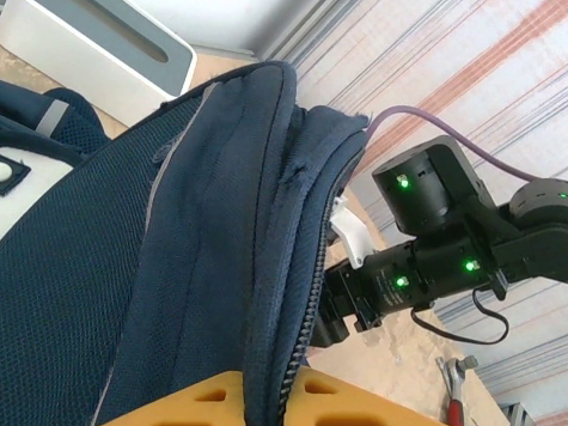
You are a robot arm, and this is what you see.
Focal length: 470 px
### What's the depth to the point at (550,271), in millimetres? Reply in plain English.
The point at (550,271) is at a depth of 335 mm.

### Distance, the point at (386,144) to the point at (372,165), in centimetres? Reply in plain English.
Taking depth into account, the point at (386,144) and the point at (372,165) are 4.5 cm apart.

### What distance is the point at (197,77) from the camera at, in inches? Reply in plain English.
The range from the camera to the point at (197,77) is 25.2 in.

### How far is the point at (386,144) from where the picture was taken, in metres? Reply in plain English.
Seen from the camera, the point at (386,144) lies at a depth of 0.808 m.

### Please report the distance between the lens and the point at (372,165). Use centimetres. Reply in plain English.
From the lens, the point at (372,165) is about 82.6 cm away.

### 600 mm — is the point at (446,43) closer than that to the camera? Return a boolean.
false

